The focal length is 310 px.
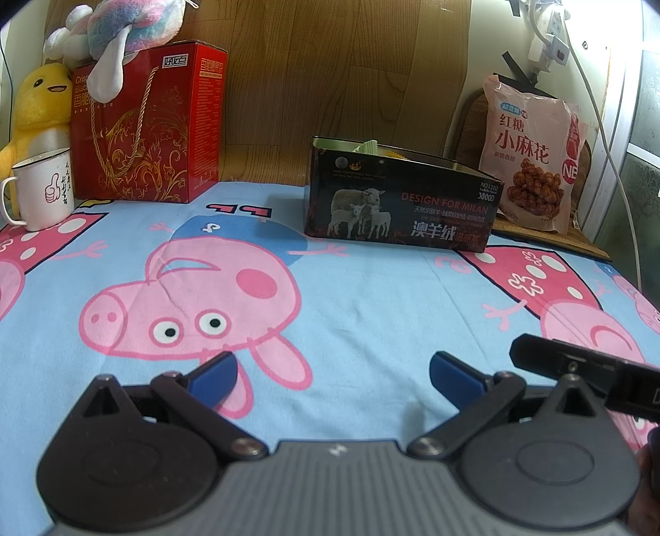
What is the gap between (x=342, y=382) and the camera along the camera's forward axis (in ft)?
0.507

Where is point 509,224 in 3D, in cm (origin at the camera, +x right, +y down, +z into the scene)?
(26.0, -8.9, 40.6)

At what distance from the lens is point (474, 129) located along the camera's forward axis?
0.431m

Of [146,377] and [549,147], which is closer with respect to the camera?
[146,377]

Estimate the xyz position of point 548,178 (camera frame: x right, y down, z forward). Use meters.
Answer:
(0.334, -0.166, 0.383)

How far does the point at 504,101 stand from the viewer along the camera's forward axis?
1.197 ft

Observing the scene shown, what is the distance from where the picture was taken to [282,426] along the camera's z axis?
0.128m

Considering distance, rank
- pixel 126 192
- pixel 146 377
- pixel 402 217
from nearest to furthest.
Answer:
1. pixel 146 377
2. pixel 402 217
3. pixel 126 192

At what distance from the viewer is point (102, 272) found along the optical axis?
192mm

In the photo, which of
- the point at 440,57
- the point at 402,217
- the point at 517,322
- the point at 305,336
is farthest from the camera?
the point at 440,57

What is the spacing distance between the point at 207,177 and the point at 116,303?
9.93 inches

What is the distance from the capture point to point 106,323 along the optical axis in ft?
0.502

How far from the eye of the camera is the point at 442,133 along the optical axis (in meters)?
0.446

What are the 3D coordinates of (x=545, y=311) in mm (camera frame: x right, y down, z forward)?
(191, 26, 235)

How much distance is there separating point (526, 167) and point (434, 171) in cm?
25.0

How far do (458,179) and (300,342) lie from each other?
0.704 feet

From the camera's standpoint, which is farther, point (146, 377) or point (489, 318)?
point (489, 318)

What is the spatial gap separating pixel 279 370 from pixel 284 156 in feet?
1.235

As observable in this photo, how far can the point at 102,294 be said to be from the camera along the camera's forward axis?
0.173m

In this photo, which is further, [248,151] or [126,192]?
[248,151]

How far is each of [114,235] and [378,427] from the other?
0.284m

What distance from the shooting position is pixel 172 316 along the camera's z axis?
0.172 meters

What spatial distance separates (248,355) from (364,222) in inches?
6.83
